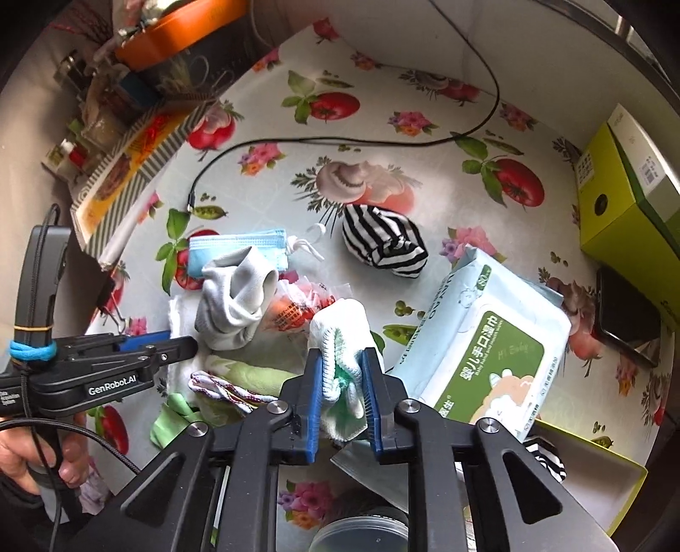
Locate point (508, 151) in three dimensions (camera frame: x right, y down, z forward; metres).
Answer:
(0.202, -0.164, 0.232)

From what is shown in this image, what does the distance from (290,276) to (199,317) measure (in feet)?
0.275

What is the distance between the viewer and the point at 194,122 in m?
0.310

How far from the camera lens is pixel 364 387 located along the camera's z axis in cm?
10.5

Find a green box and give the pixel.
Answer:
(629, 191)

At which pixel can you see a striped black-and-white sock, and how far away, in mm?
(383, 242), 180 mm

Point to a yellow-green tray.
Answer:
(595, 488)

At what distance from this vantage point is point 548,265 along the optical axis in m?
0.189

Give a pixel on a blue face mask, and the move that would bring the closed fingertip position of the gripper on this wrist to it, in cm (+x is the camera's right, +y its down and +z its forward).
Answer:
(238, 251), offset (-7.0, -6.2, 3.9)

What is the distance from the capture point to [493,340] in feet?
0.397

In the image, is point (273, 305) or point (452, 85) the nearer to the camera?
point (273, 305)

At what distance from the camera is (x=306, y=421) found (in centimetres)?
7.5

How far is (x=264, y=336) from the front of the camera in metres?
0.200

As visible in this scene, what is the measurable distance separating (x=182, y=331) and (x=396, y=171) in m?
0.249

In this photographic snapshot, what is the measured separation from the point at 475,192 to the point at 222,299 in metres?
0.241

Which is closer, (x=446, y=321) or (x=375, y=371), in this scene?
(x=375, y=371)

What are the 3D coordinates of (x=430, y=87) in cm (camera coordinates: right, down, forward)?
(13.1, -29.1, 27.8)

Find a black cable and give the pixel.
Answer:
(340, 140)

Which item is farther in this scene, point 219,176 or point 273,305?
point 219,176

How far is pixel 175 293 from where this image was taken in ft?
0.759

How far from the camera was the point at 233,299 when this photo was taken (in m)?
0.155

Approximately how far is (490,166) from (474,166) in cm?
2.0

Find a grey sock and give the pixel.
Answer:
[234,293]
